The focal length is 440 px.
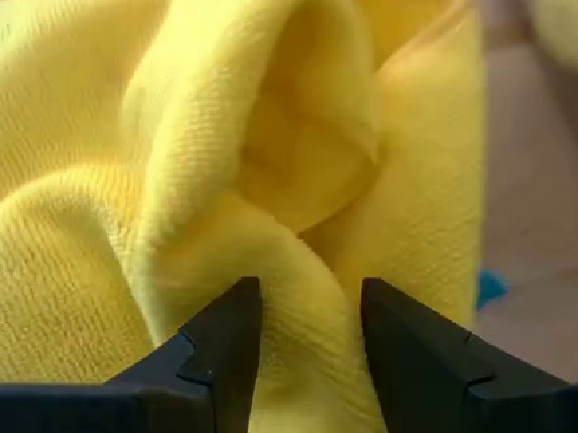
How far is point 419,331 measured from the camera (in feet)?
0.25

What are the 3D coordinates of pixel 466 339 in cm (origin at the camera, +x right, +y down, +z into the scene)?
(3.0, 2.1, 7.3)

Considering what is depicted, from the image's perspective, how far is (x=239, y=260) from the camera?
3.78 inches

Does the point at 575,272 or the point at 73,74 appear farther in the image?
the point at 575,272

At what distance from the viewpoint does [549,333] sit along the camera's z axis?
0.16 m

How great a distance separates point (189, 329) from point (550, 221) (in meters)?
0.15

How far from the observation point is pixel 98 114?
0.429 ft

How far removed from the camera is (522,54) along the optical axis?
7.12 inches

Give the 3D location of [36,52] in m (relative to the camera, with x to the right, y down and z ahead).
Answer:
(-0.076, -0.049, 0.128)

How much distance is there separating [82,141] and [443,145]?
0.10 m

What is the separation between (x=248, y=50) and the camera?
3.62 inches

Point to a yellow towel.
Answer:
(46, 181)

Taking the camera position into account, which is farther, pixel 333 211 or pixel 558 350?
pixel 558 350

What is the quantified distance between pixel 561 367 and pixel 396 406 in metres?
0.10

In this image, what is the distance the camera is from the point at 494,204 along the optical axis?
0.17m

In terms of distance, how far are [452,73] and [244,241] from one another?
0.237 feet

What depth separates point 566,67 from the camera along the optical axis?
18.1cm

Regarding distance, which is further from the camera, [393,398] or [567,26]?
[567,26]
